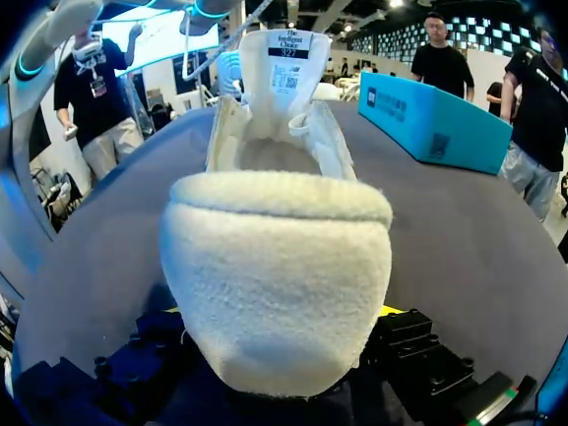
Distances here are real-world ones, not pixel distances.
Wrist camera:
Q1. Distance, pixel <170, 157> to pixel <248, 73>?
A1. roughly 0.29 meters

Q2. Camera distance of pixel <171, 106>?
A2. roughly 3.55 meters

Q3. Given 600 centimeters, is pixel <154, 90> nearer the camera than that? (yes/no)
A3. yes

